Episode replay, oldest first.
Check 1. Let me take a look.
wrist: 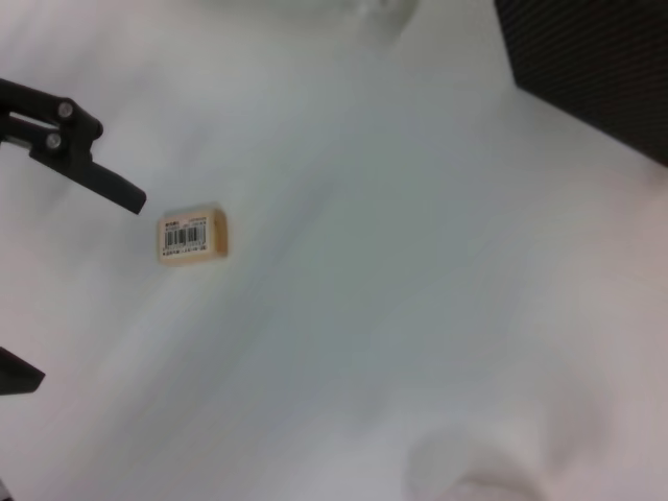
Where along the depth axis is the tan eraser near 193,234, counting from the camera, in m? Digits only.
0.310
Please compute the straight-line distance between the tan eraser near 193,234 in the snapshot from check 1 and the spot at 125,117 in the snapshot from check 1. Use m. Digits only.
0.085
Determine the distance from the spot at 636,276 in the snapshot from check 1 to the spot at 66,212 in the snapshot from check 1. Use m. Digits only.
0.283
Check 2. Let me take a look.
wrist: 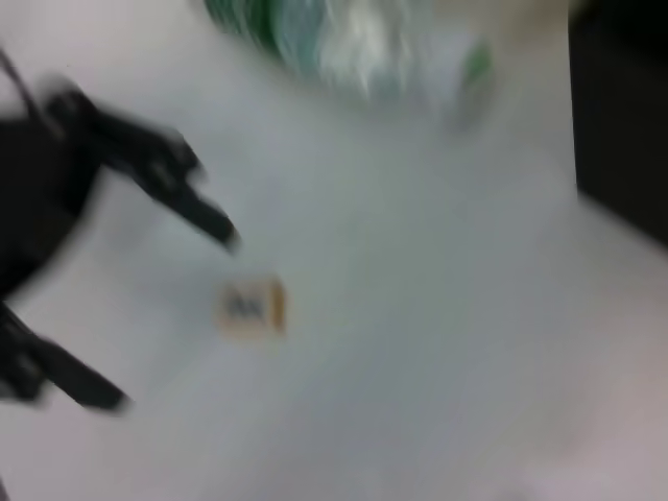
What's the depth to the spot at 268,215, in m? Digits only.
0.329
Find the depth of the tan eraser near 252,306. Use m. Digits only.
0.314
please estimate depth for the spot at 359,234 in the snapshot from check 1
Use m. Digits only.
0.280
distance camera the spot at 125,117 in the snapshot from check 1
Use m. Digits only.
0.344
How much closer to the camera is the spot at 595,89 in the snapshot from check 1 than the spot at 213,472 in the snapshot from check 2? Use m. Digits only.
0.079
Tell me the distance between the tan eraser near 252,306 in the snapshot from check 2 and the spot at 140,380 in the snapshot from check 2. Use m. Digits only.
0.071
